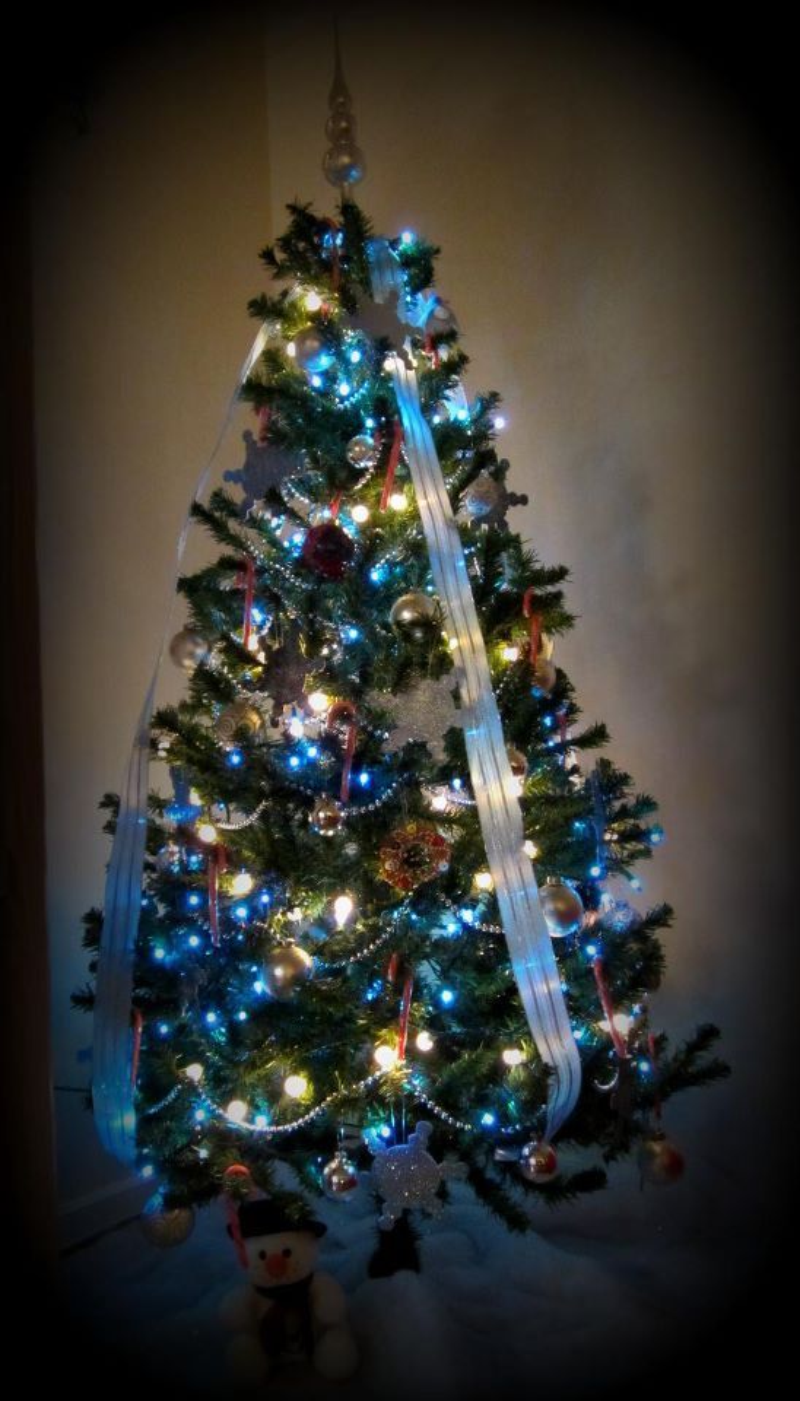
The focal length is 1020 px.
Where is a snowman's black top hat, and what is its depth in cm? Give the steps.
Position in the image: (273, 1219)
Opposite edges: (240, 1214), (326, 1228)
Span in pixels = √((326 - 240)² + (1228 - 1214)²) = 87 px
Real span ≈ 12.6 cm
Depth = focal length × real span / span in pixels = 1020 × 12.6 / 87 = 147.7 cm
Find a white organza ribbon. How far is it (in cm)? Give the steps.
Position in the image: (486, 743)
Opposite edges: (377, 240), (567, 1115)
Span in pixels = √((567 - 377)² + (1115 - 240)²) = 895 px
Real span ≈ 131.8 cm
Depth = focal length × real span / span in pixels = 1020 × 131.8 / 895 = 150.2 cm
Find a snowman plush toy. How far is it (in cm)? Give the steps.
Position in the image: (285, 1298)
Opposite edges: (257, 1198), (321, 1375)
Span in pixels = √((321 - 257)² + (1375 - 1198)²) = 188 px
Real span ≈ 27.0 cm
Depth = focal length × real span / span in pixels = 1020 × 27.0 / 188 = 146.5 cm
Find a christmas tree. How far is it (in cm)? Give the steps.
Position in the image: (374, 803)
Opposite edges: (339, 111), (391, 1267)
Span in pixels = √((391 - 339)² + (1267 - 111)²) = 1157 px
Real span ≈ 188.5 cm
Depth = focal length × real span / span in pixels = 1020 × 188.5 / 1157 = 166.2 cm
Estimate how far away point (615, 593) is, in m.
2.293
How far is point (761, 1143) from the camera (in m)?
1.975
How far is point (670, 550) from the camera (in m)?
2.147
